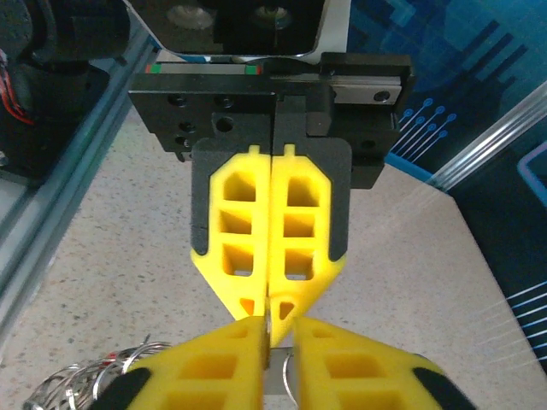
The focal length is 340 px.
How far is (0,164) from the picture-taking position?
0.274 m

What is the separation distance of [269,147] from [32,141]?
297 mm

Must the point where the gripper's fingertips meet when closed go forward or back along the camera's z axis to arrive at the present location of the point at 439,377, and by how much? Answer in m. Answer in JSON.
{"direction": "back", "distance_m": 0.033}

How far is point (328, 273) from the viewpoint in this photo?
0.351 feet

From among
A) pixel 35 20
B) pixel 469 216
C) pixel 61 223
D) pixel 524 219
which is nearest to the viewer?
pixel 35 20

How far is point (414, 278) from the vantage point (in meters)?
0.503

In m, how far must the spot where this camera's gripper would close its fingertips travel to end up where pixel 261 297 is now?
0.016

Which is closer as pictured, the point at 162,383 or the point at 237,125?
the point at 162,383

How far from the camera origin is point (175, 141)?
0.139 metres

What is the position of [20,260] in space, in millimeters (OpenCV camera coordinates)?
(-193, 39, 252)

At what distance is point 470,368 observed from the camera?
1.450 ft

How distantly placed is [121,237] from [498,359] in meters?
0.542

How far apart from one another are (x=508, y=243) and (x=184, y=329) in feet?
2.187

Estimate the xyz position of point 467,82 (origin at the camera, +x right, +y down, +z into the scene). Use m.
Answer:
(0.388, -0.253, 0.665)

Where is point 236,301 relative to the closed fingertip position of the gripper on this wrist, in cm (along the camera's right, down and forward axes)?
(-1.4, -0.5, 1.4)

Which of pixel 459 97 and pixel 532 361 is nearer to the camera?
pixel 532 361

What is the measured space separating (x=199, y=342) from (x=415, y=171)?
828mm

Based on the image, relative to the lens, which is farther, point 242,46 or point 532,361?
point 532,361

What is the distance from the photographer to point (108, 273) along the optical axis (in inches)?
10.88

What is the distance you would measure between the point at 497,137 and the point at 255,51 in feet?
2.678

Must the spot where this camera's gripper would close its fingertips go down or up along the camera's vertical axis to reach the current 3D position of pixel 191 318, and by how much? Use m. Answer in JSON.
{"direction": "down", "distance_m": 0.061}

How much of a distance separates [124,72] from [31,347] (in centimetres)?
35.7

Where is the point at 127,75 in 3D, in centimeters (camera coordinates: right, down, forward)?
(-19.8, -17.9, 44.7)

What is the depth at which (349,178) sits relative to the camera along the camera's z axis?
108 millimetres

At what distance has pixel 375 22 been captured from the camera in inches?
22.89

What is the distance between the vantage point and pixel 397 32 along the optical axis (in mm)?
594

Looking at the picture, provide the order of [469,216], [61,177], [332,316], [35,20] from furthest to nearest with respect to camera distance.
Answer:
[469,216] → [332,316] → [61,177] → [35,20]
